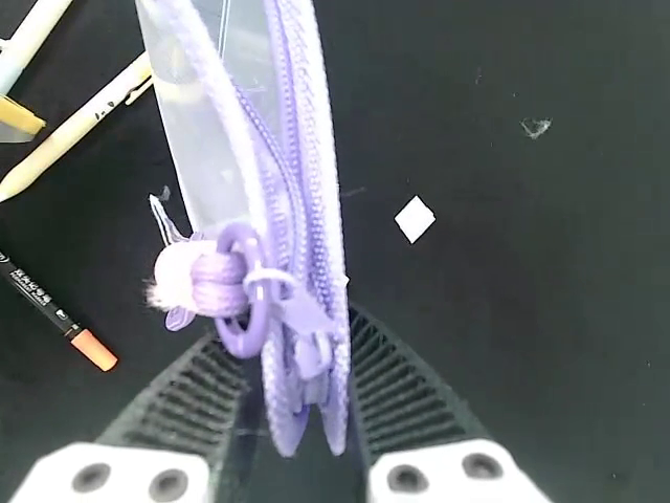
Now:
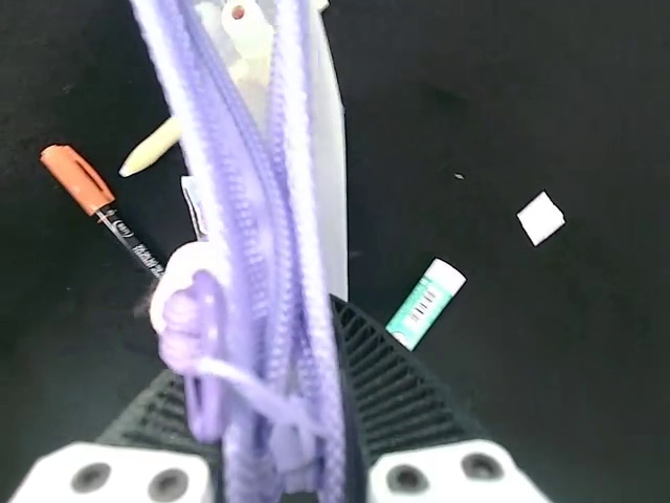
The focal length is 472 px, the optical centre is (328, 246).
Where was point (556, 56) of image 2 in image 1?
[414, 73]
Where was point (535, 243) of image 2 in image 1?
[411, 241]
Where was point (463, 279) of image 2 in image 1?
[348, 278]
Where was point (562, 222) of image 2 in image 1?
[433, 219]
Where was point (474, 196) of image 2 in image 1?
[353, 201]
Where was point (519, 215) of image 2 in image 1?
[397, 218]
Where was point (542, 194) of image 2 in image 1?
[415, 198]
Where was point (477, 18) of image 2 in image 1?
[341, 41]
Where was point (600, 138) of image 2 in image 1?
[459, 144]
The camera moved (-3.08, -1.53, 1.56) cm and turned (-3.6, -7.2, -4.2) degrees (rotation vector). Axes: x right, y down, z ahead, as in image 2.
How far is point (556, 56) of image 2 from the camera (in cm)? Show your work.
Match in image 1: (414, 73)
Lens distortion: small
Without the rotation = (414, 73) rotated by (3.6, 7.2, 4.2) degrees = (495, 41)
Parallax in x = 495 - 556 = -61 px
Pixels from centre = 495 - 328 = 167 px
Depth = (focal length * move right - pixels from centre * move ahead) / parallax = (472 * (-3.08) - 167 * 1.56) / (-61) = (-1453.76 - 260.52) / (-61) = -1714.28 / (-61) = 28.1 cm
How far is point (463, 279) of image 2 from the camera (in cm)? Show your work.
Match in image 1: (348, 278)
Lens distortion: small
Without the rotation = (348, 278) rotated by (3.6, 7.2, 4.2) degrees = (407, 252)
Parallax in x = 407 - 463 = -56 px
Pixels from centre = 407 - 328 = 79 px
Depth = (focal length * move right - pixels from centre * move ahead) / parallax = (472 * (-3.08) - 79 * 1.56) / (-56) = (-1453.76 - 123.24) / (-56) = -1577 / (-56) = 28.2 cm
